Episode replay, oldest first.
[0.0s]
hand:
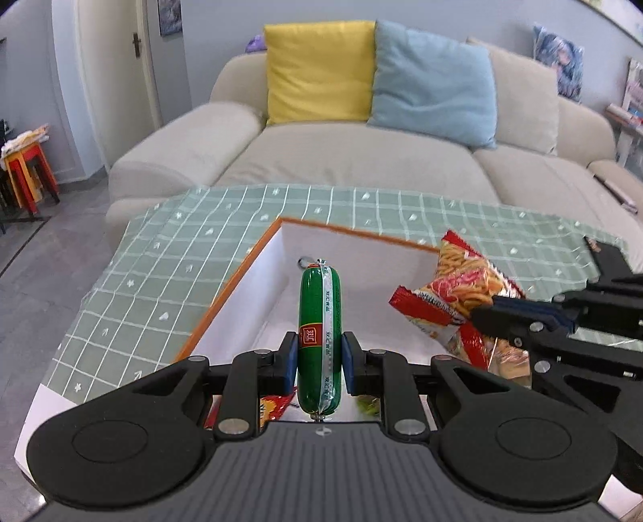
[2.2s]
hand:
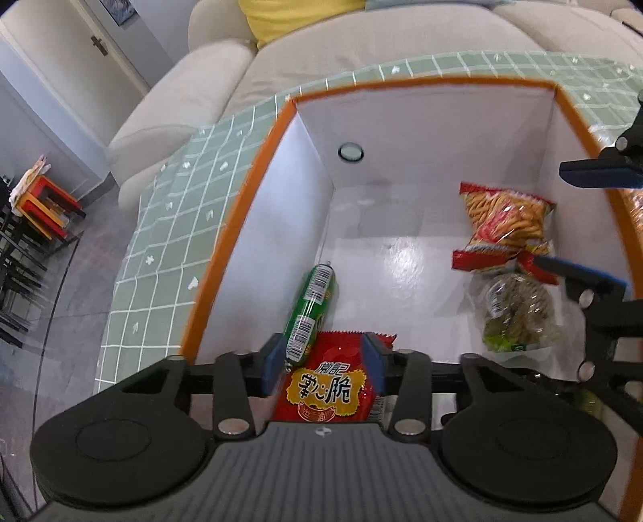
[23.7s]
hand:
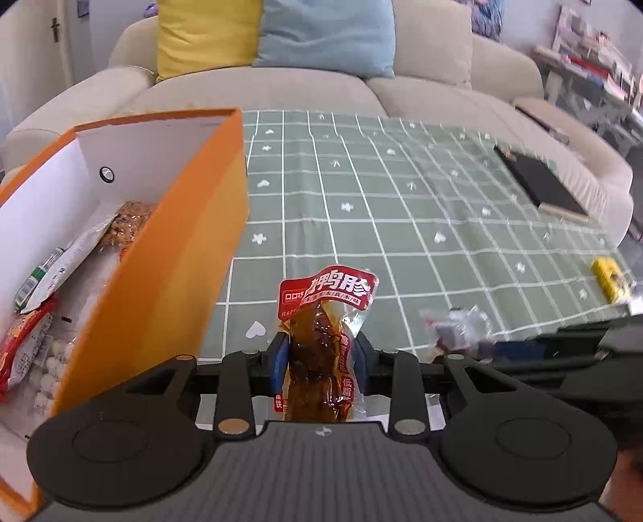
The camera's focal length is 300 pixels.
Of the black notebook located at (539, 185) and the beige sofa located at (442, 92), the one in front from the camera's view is the black notebook.
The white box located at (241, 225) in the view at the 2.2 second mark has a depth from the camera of 0.170 m.
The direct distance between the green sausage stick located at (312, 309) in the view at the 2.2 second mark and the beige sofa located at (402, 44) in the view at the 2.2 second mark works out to 0.530 m.
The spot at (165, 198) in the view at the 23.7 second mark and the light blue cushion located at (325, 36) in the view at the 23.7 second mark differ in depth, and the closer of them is the spot at (165, 198) in the view at the 23.7 second mark.
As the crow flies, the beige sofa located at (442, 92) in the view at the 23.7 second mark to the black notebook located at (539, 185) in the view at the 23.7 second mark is 0.485 m.
